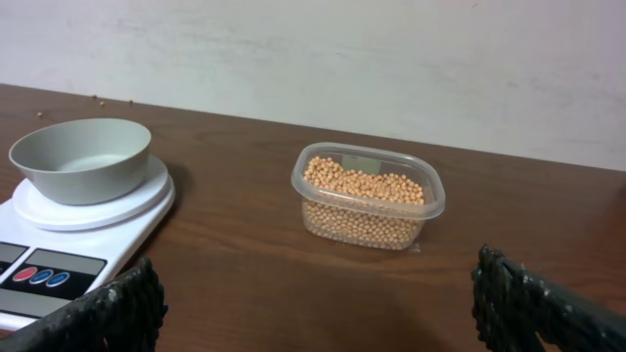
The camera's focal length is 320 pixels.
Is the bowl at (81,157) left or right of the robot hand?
I'm going with left.
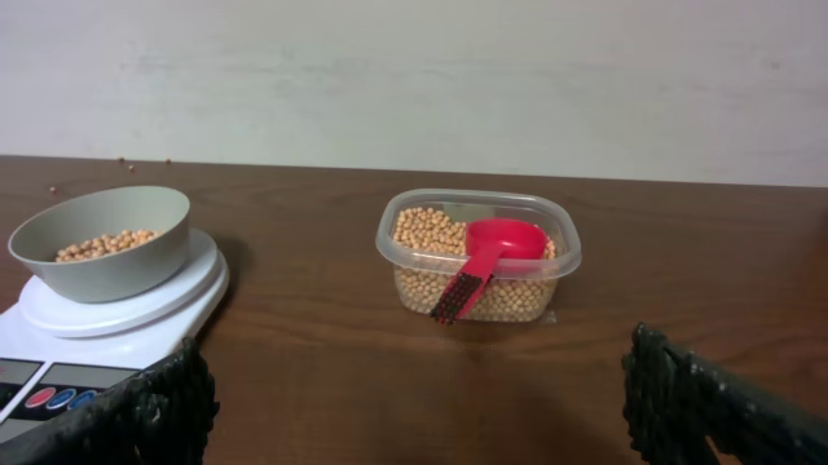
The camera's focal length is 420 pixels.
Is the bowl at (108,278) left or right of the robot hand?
I'm going with left.
